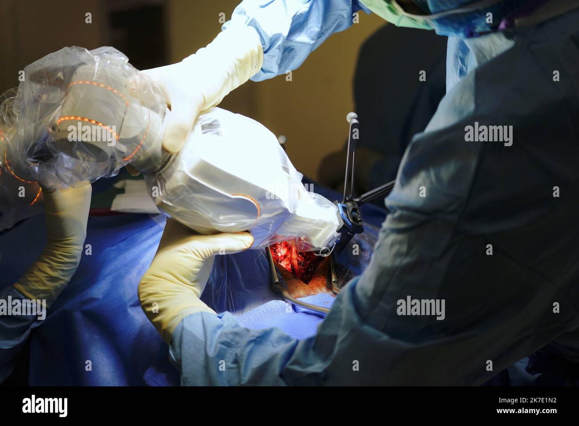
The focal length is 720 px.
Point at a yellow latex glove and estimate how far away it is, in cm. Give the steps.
Pixel: (206, 79)
Opposite edges: (129, 168), (254, 29)
Size in pixels = sqrt((254 - 129)^2 + (168 - 29)^2) = 187 px
Physical size: about 25.0 cm
Depth = focal length * physical size / size in pixels = 720 * 25.0 / 187 = 96.3 cm
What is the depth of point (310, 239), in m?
1.06
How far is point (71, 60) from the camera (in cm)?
87.3
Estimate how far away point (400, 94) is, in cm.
137.5
